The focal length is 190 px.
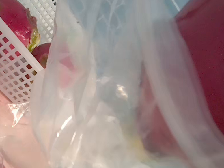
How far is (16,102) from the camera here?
0.921 feet

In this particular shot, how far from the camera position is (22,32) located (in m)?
0.24

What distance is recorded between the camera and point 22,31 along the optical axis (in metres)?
0.24

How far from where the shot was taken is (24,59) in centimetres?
22.1

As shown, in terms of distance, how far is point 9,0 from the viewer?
0.23 metres

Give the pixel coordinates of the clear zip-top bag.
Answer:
[90,63]
